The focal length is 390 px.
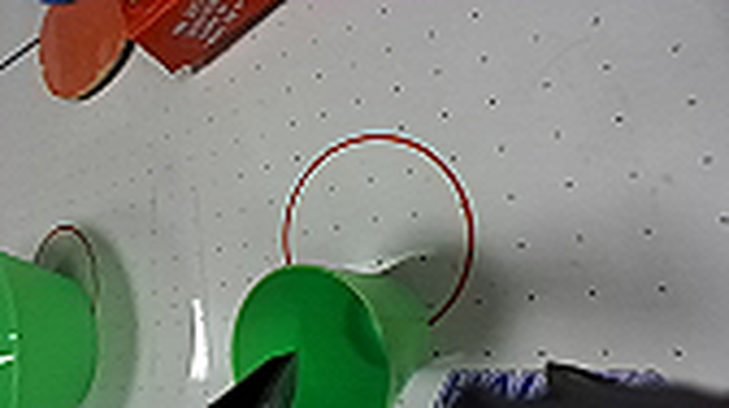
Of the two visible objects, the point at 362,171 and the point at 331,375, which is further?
the point at 362,171

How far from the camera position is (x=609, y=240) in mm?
177

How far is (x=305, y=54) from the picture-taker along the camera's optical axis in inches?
10.72

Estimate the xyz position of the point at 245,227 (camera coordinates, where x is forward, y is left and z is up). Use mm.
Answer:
(286, 86, -17)

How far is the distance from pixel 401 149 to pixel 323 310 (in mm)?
102

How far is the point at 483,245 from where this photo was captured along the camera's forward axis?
0.204 meters

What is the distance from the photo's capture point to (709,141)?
162 millimetres

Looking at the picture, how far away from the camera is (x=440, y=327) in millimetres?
212

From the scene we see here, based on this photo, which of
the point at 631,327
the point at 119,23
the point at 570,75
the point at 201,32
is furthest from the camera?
the point at 119,23

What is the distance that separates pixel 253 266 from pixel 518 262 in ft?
0.584

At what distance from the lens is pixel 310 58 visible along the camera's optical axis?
0.270m

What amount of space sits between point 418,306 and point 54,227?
425 millimetres

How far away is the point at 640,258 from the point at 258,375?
16.6 centimetres

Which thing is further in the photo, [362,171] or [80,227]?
[80,227]

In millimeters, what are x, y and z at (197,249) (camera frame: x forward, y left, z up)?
(310, 131, -36)

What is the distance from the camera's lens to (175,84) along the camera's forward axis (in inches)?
13.35

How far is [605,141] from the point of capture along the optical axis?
18.1 centimetres
